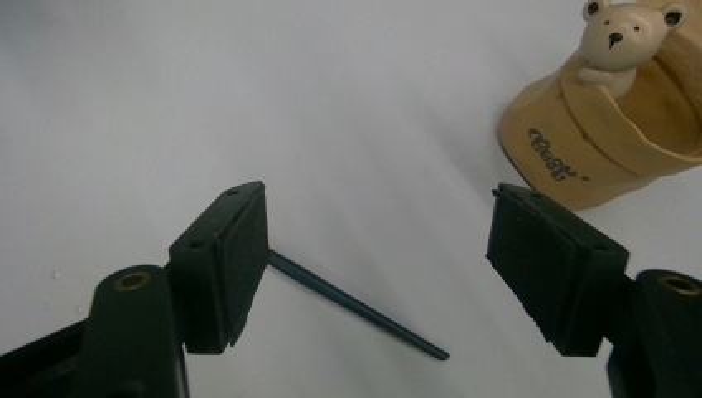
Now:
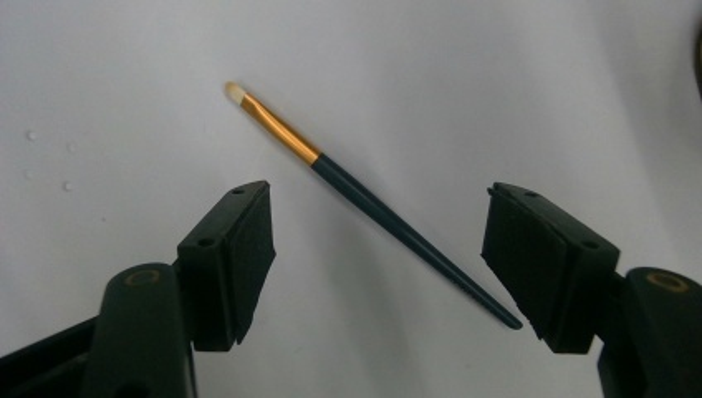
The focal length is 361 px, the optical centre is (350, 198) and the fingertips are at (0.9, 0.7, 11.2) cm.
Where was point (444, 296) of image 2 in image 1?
[381, 343]
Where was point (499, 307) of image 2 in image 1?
[427, 343]
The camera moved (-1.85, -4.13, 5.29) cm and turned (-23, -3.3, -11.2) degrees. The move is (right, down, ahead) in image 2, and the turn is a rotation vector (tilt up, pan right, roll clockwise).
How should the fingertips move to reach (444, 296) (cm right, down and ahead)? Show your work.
Same point in image 1: (381, 343)
Lens distortion: small
Corrected for the turn = (381, 343) rotated by (23, 3.3, 11.2) degrees = (386, 197)
Disparity in y = 197 - 296 = -99 px
Pixels from centre = 197 - 198 = -1 px
Depth = (focal length * move down - pixels from centre * move ahead) / disparity = (361 * (-4.13) - (-1) * 5.29) / (-99) = (-1490.93 - (-5.29)) / (-99) = -1485.64 / (-99) = 15.0 cm
Right of the camera = (x - centre x) * depth / focal length = (444 - 350) * 15.0 / 361 = 3.9 cm
Down from the camera = (y - centre y) * depth / focal length = (296 - 198) * 15.0 / 361 = 4.1 cm
From the fingertips = (right, down, depth) - fingertips = (3.9, 4.1, 15.0) - (0.9, 0.7, 11.2) = (3.0, 3.4, 3.8) cm
Would closing now pinch that exact spot? no
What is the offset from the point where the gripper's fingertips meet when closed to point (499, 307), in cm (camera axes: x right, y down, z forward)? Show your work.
Same point in image 1: (427, 343)
Lens distortion: small
Corrected for the turn = (427, 343) rotated by (23, 3.3, 11.2) degrees = (428, 206)
Disparity in y = 206 - 307 = -101 px
Pixels from centre = 206 - 198 = 8 px
Depth = (focal length * move down - pixels from centre * move ahead) / disparity = (361 * (-4.13) - 8 * 5.29) / (-101) = (-1490.93 - 42.32) / (-101) = -1533.25 / (-101) = 15.2 cm
Right of the camera = (x - centre x) * depth / focal length = (499 - 350) * 15.2 / 361 = 6.3 cm
Down from the camera = (y - centre y) * depth / focal length = (307 - 198) * 15.2 / 361 = 4.6 cm
From the fingertips = (right, down, depth) - fingertips = (6.3, 4.6, 15.2) - (0.9, 0.7, 11.2) = (5.4, 3.9, 4.0) cm
Would closing now pinch that exact spot? no
